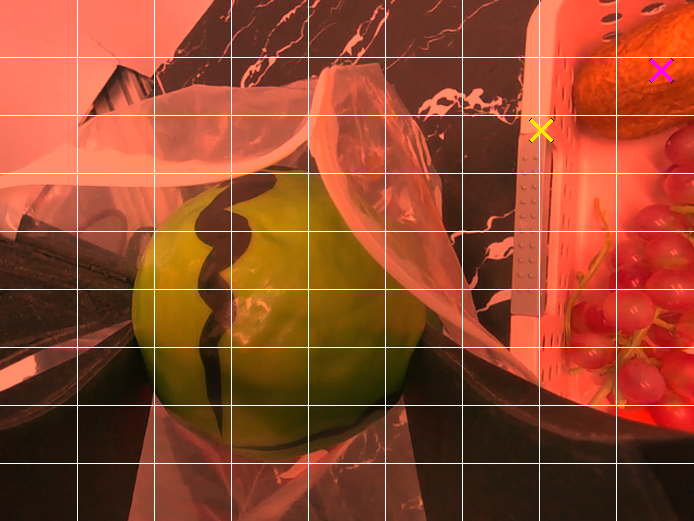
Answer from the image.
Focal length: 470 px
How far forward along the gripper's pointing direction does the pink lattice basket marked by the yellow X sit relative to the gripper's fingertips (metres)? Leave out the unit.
0.090

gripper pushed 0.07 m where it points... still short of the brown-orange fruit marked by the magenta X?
Yes.

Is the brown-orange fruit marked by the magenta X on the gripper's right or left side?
right

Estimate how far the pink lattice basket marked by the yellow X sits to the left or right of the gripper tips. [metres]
right by 0.113

